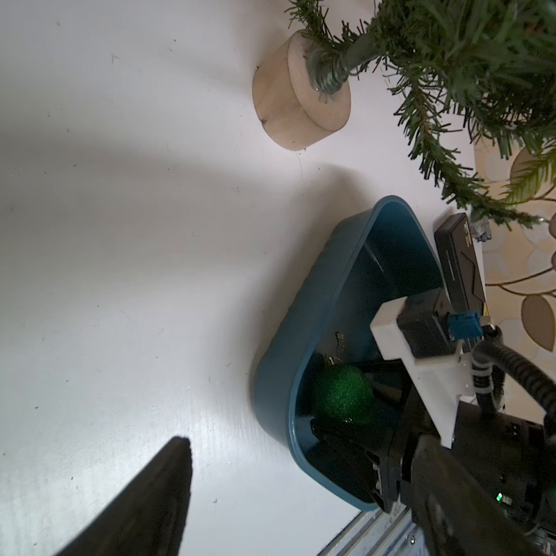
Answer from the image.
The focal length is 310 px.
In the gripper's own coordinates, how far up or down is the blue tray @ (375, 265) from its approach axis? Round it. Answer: down: 7cm
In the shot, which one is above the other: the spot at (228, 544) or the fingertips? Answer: the fingertips
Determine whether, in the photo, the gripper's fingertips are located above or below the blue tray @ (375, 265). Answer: below
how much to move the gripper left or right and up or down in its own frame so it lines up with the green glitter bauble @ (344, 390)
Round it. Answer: right: 3cm, down: 12cm
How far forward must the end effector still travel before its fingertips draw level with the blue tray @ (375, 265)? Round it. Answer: 28cm
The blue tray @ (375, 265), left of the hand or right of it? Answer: right
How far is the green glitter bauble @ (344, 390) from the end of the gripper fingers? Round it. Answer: 18cm
